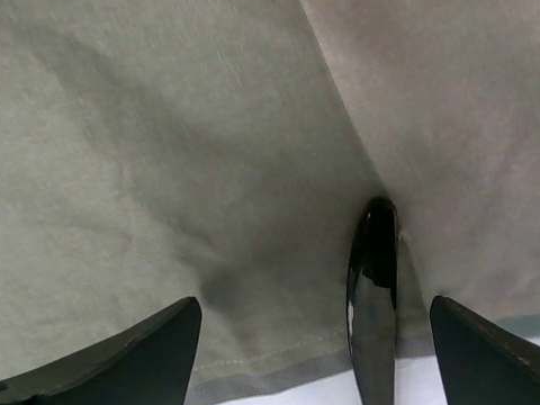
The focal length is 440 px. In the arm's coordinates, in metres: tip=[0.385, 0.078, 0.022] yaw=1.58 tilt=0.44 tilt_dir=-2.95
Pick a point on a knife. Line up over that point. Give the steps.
Knife: pixel (375, 257)
Spot straight below the gripper: (314, 301)
Error right in the image ≈ 0.020 m
Error up in the image ≈ 0.020 m
Image right, in the arm's axes = (cos(yaw), sin(yaw)) = (cos(1.58), sin(1.58)) = (-0.009, 1.000)
Image up, in the arm's axes = (-sin(yaw), cos(yaw)) = (-1.000, -0.009)
Move = error right × image right + error up × image up = 0.020 × (-0.009, 1.000) + 0.020 × (-1.000, -0.009) = (-0.020, 0.020) m
Goal = tip + move = (0.385, 0.078) + (-0.020, 0.020) = (0.365, 0.098) m
Length of the move = √((-0.020)² + 0.020²) = 0.028 m
Lined up to begin with (within 0.02 m)? 0.028 ≥ 0.02, so no
